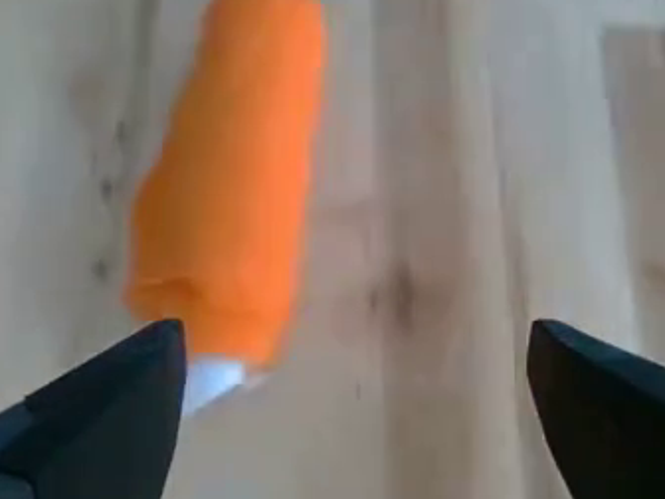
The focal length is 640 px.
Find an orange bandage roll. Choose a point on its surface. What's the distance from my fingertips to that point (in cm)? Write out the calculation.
Where the fingertips would meet: at (361, 344), depth ≈ 10.9 cm
Orange bandage roll: at (232, 165), depth ≈ 17.6 cm
Ahead = object depth - fingertip depth = 17.6 - 10.9 = 6.7 cm
Right of the fingertips ≈ -2.9 cm
Down from the fingertips ≈ -3.8 cm
Straight-line distance = sqrt(ahead^2 + right^2 + down^2) = sqrt(6.7^2 + (-2.9)^2 + (-3.8)^2) = 8.2 cm
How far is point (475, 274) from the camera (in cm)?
21.5
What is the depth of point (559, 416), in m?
0.10
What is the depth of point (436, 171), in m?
0.23
